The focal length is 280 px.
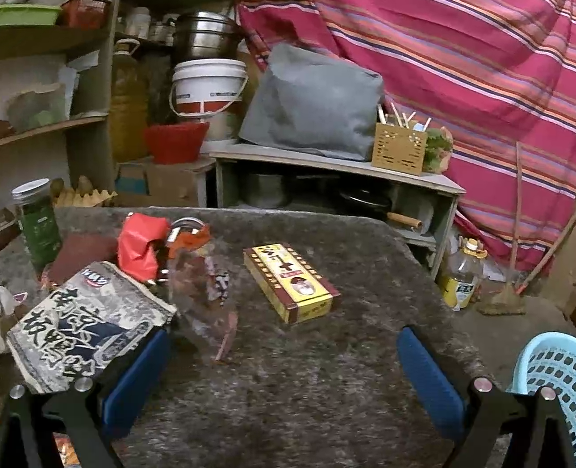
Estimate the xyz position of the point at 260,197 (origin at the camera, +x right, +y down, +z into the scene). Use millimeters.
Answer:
(-92, -124, 930)

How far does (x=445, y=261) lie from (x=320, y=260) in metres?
0.900

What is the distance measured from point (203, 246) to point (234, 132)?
93.2 cm

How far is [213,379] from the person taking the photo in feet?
0.601

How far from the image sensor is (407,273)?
0.330m

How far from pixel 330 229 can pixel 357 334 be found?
22.3 cm

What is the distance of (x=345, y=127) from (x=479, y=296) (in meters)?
1.004

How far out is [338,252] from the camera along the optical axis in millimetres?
373

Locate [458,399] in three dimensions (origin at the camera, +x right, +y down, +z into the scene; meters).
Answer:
(0.050, 0.047, 0.058)

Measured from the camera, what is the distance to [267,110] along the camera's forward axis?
90.8 cm

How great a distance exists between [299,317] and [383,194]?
0.727m

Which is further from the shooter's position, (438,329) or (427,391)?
(438,329)

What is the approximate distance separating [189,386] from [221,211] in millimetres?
335

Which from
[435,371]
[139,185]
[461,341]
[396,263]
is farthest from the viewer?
[139,185]

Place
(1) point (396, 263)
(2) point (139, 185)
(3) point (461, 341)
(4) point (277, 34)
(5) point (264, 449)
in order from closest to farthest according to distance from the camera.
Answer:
(5) point (264, 449) → (3) point (461, 341) → (1) point (396, 263) → (2) point (139, 185) → (4) point (277, 34)

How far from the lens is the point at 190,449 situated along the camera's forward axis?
0.127 metres

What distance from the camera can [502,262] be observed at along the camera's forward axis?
3.556 ft

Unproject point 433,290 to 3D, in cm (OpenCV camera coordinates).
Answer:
(18.1, 6.9, 30.1)

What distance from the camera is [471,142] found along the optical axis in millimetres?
956

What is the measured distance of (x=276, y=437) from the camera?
143 millimetres

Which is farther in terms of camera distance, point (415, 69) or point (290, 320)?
point (415, 69)

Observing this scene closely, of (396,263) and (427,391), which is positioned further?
(396,263)

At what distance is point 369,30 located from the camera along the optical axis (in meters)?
0.846
